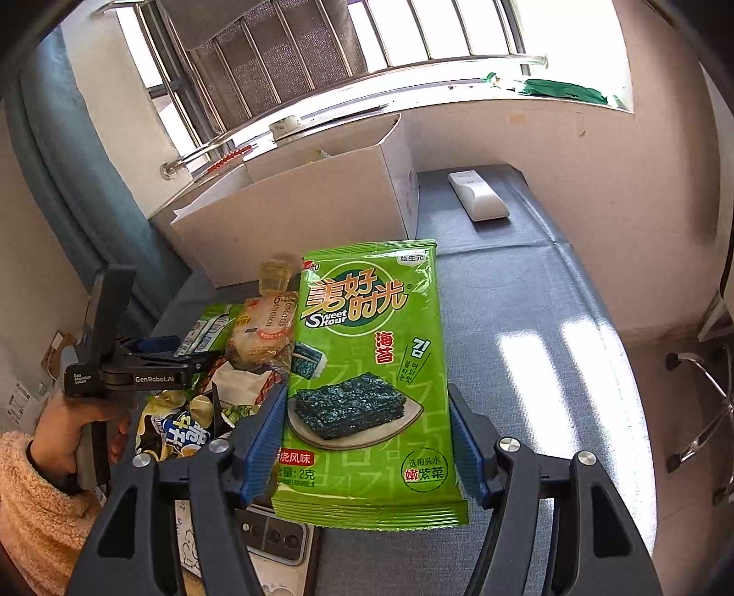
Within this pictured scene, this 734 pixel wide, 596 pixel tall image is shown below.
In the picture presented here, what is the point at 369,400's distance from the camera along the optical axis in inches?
4.39

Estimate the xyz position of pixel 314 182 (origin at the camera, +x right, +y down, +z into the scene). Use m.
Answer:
(-0.042, -0.119, 0.229)

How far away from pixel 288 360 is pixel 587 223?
0.61 m

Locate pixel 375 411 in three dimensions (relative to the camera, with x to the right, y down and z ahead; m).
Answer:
(0.005, 0.038, 0.109)

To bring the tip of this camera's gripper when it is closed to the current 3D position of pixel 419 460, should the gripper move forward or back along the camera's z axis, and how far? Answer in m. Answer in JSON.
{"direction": "back", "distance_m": 0.034}

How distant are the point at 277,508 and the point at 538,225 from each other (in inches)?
13.22

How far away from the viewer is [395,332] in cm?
12.5

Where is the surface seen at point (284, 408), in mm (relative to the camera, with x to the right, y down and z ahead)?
(-33, 39, 113)

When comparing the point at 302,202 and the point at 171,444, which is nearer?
the point at 171,444

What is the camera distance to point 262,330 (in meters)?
0.24

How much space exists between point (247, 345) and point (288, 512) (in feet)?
0.55

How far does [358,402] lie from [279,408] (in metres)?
0.03

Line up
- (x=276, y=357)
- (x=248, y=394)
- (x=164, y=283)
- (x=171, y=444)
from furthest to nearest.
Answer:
1. (x=164, y=283)
2. (x=276, y=357)
3. (x=248, y=394)
4. (x=171, y=444)

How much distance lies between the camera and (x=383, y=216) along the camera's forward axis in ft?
0.81

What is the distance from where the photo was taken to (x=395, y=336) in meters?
0.12

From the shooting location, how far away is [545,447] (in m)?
0.13

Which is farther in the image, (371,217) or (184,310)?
(184,310)

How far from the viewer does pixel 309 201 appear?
245 mm

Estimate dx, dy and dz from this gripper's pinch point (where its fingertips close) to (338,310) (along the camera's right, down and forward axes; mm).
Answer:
(-12, -39, 7)

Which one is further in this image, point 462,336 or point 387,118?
point 387,118

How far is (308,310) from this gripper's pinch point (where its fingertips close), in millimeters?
49

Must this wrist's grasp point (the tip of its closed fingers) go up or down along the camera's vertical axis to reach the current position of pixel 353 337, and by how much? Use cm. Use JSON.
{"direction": "up", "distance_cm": 2.7}

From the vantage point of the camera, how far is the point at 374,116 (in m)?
0.39

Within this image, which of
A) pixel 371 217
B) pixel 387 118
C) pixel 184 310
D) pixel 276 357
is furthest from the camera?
pixel 184 310

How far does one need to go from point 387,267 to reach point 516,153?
0.43 metres

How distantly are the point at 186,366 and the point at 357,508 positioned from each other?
0.593ft

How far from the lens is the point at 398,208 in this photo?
0.785 feet
